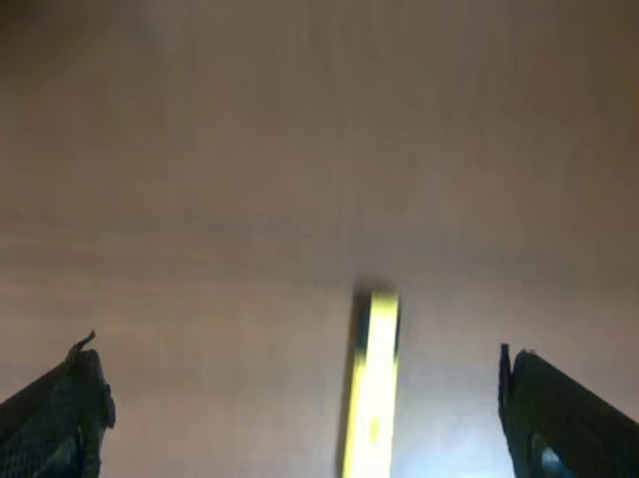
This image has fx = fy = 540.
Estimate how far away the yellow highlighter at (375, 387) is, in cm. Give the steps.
True span: about 2.5 cm
Edge pixels: (351, 385), (396, 389)
Span in the image = sqrt((396 - 351)^2 + (389 - 385)^2) = 45 px
Distance from the camera = focal length * true span / span in the image = 540 * 2.5 / 45 = 30.0 cm
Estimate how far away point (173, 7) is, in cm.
33.1
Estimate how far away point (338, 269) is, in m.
0.323
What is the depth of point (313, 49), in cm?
33.6
